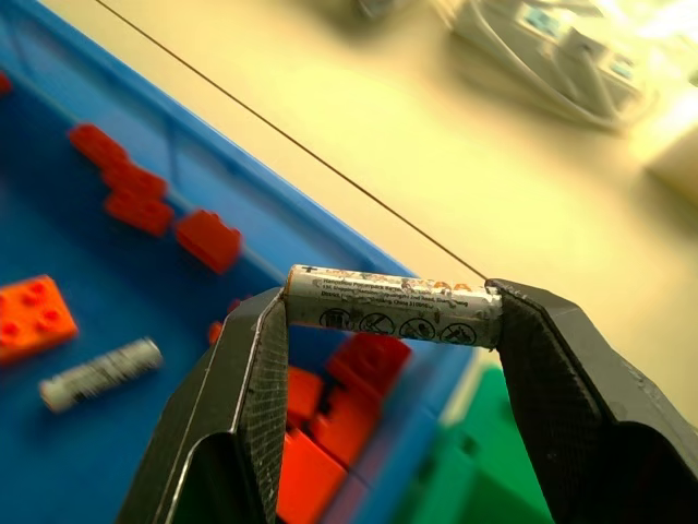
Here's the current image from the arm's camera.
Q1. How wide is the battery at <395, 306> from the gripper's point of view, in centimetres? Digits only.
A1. 1.3

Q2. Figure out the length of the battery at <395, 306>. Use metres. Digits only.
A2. 0.048

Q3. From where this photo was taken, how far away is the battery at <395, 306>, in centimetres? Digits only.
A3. 9.6

